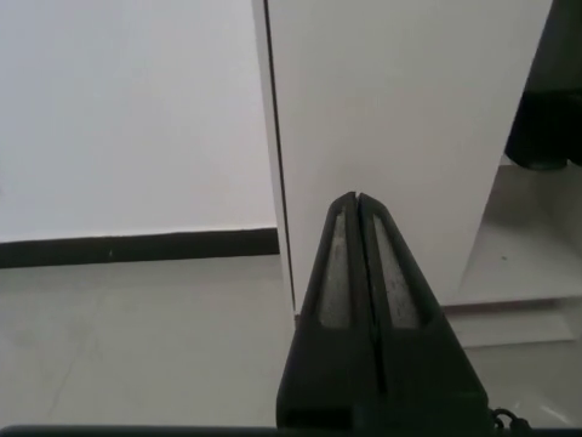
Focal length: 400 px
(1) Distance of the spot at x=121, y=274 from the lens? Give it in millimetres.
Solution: The spot at x=121, y=274 sits about 825 millimetres away.
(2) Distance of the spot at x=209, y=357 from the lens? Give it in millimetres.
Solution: The spot at x=209, y=357 sits about 678 millimetres away.
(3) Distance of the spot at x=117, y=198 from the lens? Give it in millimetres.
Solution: The spot at x=117, y=198 sits about 758 millimetres away.
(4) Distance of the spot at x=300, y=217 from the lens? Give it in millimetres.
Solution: The spot at x=300, y=217 sits about 434 millimetres away.
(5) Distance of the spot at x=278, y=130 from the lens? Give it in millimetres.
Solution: The spot at x=278, y=130 sits about 366 millimetres away.
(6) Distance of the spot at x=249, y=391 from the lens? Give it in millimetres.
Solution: The spot at x=249, y=391 sits about 627 millimetres away.
